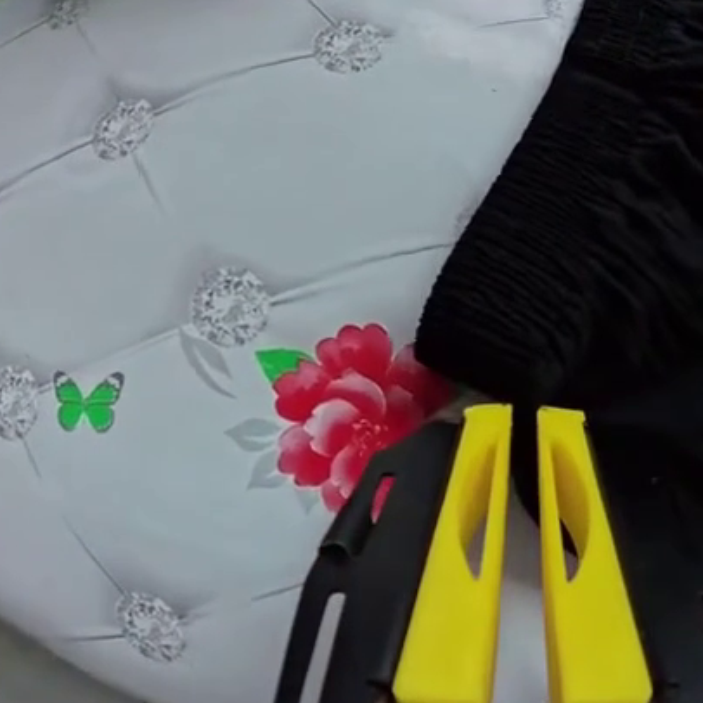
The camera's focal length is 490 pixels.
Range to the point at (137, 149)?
Estimated at 22.4 centimetres.
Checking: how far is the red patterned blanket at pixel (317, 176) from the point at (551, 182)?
This photo doesn't show any red patterned blanket.
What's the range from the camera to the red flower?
Roughly 19.9 centimetres.
